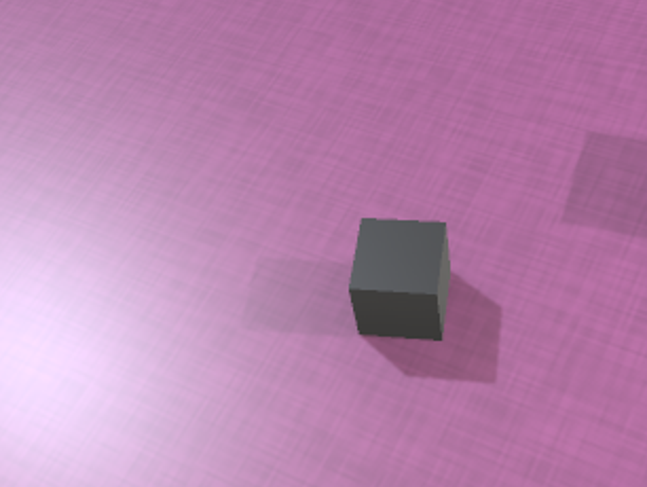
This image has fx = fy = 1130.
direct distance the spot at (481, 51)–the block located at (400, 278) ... 0.167 m
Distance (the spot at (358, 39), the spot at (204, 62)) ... 0.082 m
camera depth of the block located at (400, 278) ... 0.454 m
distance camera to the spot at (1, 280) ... 0.528 m
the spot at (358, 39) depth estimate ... 0.588 m
